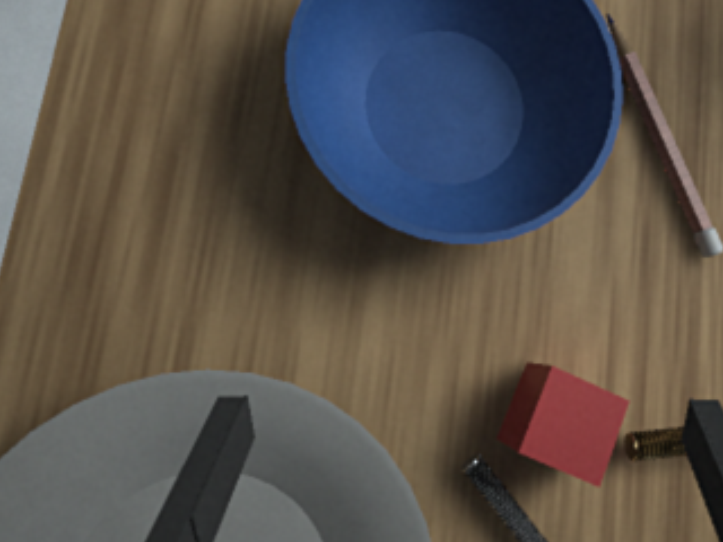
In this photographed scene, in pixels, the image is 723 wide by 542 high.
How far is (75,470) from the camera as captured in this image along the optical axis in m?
0.22

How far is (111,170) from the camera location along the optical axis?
0.779 ft

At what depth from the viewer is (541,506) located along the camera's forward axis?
234 mm

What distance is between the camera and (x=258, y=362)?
234mm

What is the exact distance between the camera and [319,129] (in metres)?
0.22

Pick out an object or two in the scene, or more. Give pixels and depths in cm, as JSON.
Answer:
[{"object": "cube", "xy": [563, 421], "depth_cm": 20.8}, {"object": "bowl", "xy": [453, 80], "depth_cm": 24.2}, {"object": "bolt", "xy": [527, 534], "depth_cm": 22.2}, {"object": "pencil", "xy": [665, 145], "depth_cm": 24.0}]

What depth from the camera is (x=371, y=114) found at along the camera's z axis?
0.785 feet

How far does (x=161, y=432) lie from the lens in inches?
8.63
